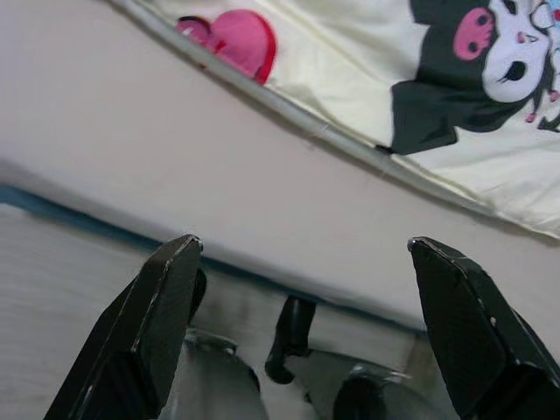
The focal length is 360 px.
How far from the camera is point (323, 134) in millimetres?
305

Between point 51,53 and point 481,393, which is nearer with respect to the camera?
point 481,393

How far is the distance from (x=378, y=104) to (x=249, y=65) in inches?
4.24

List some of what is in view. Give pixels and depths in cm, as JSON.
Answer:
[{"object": "cream blanket", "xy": [367, 45], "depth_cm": 28.1}, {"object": "pale mattress", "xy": [176, 167], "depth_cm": 28.4}]

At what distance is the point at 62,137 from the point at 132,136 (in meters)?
0.048

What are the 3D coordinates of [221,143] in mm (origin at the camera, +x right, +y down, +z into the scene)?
(-50, -54, 290)

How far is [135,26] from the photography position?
0.838 ft

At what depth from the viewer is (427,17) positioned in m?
0.284

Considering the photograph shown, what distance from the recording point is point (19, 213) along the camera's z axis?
1.852ft

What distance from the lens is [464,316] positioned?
0.260ft

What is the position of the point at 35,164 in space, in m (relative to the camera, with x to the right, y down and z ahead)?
(-0.181, -0.033, 0.258)

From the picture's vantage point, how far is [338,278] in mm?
350

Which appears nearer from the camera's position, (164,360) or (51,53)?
(164,360)

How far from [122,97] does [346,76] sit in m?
0.171

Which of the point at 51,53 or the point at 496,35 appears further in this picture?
the point at 496,35

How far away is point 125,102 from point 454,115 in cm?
27.3

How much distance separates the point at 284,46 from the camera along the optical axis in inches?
10.06

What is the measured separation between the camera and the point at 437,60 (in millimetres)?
298
